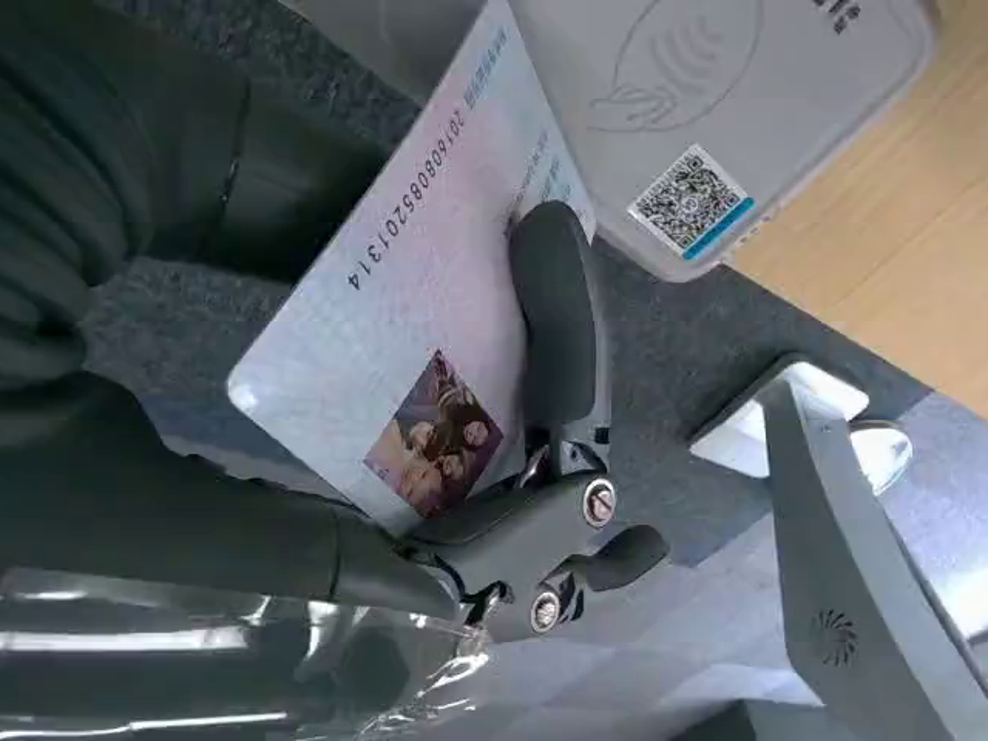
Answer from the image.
Operator: Measure the width of the QR label near 692,204 from the image.
Robot: 0.9 inches
Operator: distance from camera to the QR label near 692,204?
a) 11.8 inches b) 3.5 inches c) 1.9 inches d) 6.4 inches
Robot: d
